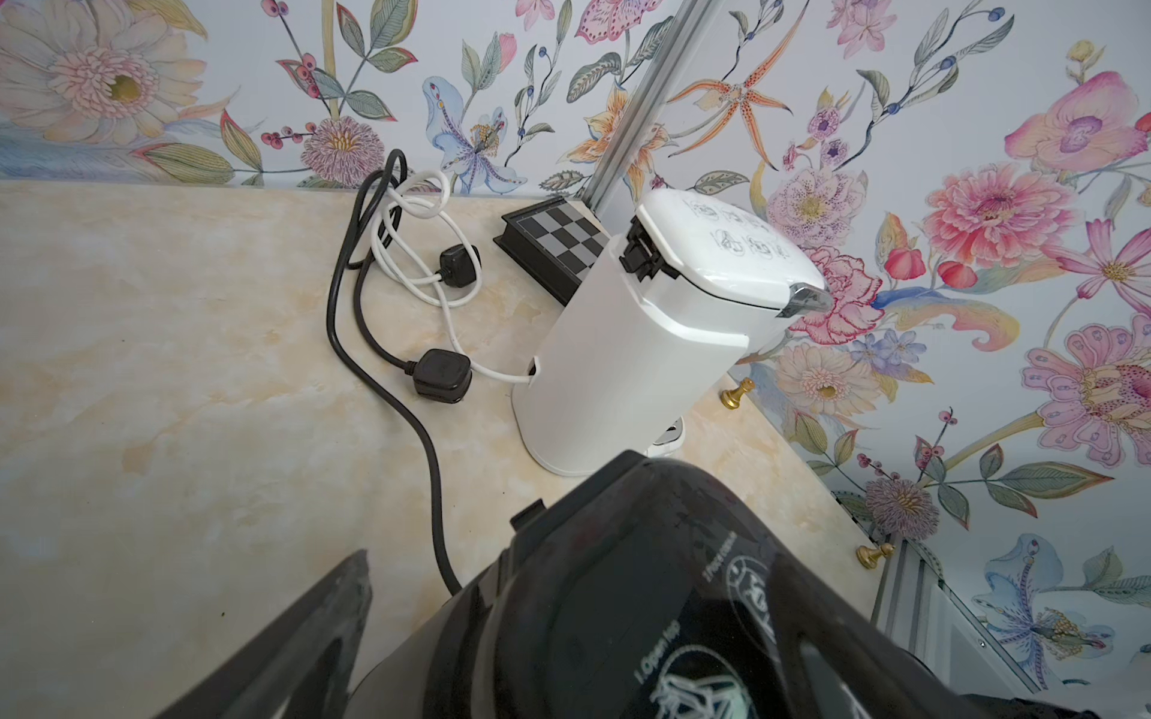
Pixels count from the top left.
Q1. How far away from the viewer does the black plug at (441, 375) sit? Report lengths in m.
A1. Roughly 0.341 metres.

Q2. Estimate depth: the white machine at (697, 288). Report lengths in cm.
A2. Roughly 24.9 centimetres.

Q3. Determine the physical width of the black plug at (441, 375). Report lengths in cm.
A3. Roughly 4.8 centimetres.

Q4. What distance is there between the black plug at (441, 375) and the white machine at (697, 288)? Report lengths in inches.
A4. Roughly 8.5 inches.

